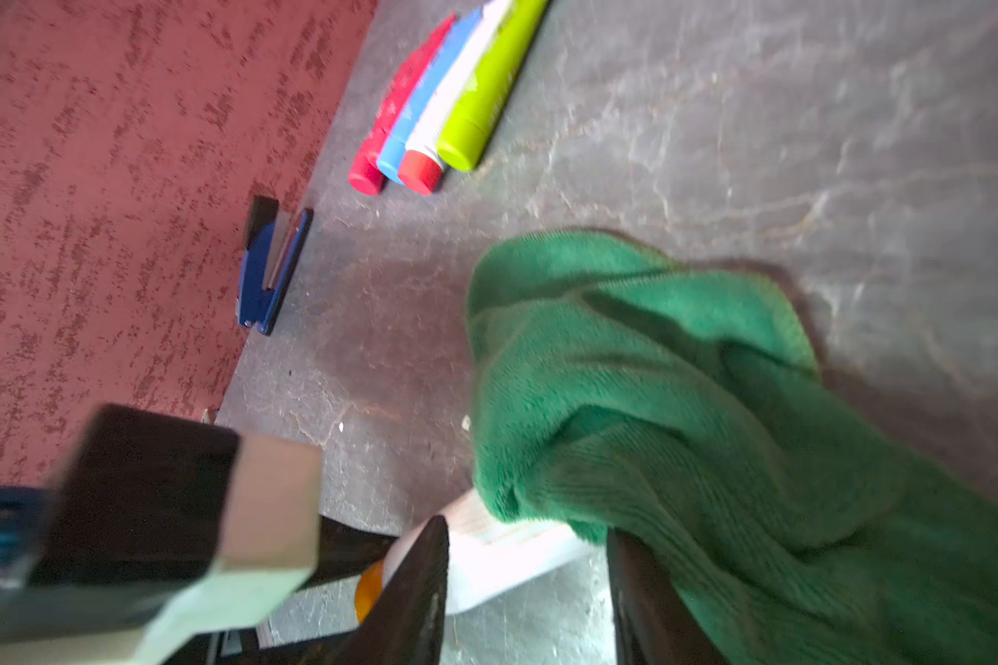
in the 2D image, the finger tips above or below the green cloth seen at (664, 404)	Below
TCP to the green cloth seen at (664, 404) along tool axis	2.6 centimeters
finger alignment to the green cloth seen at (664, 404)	Right 4.0 centimeters, then up 2.0 centimeters
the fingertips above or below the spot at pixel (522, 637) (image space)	Above
